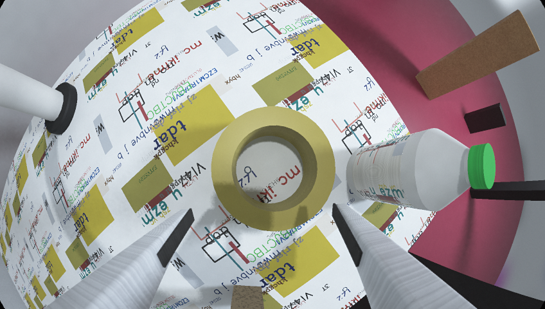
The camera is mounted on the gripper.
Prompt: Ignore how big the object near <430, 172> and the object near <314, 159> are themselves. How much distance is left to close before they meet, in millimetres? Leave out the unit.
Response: 37

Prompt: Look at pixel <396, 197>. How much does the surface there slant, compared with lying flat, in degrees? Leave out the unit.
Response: 90

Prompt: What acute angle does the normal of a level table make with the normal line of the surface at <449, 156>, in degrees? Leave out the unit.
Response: 56

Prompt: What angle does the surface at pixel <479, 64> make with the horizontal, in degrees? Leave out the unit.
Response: 90

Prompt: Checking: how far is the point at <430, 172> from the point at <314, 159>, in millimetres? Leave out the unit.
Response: 102

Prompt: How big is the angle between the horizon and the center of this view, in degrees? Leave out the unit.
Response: 82

